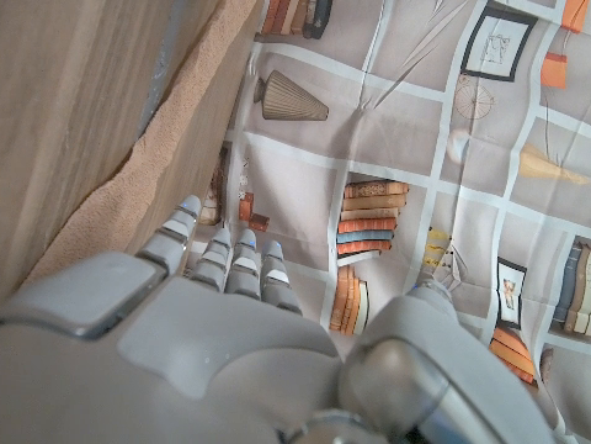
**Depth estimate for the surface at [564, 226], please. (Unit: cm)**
55.6 cm

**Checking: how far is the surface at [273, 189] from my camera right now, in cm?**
48.6 cm

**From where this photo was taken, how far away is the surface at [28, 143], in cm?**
11.8 cm

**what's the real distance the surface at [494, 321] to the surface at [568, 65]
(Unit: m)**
0.439 m

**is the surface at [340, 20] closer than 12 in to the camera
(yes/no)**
No

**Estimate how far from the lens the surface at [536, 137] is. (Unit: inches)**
20.8 in

